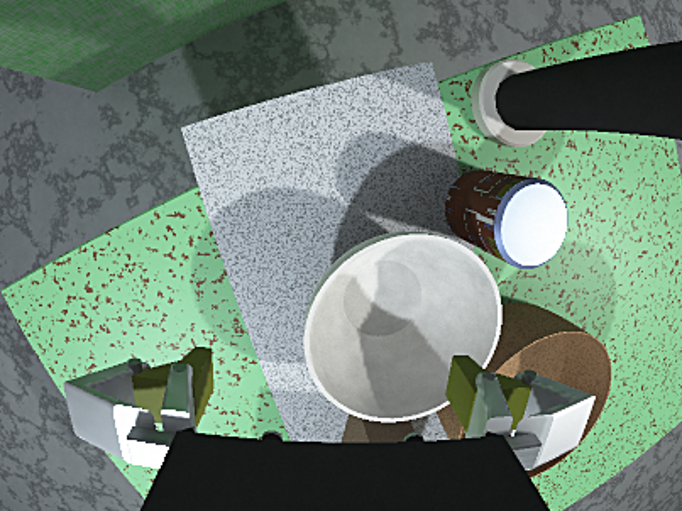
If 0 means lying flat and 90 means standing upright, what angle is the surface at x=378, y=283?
0°.
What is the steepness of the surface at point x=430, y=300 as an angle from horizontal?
48°.
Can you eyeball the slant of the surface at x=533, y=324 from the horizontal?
89°.
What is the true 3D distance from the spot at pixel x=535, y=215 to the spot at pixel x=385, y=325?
0.191 m.
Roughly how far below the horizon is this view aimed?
73°.
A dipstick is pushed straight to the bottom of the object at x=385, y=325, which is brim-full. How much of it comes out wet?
0.088 m.
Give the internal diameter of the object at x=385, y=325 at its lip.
0.162 m.
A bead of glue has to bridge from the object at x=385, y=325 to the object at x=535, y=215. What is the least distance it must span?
0.012 m.
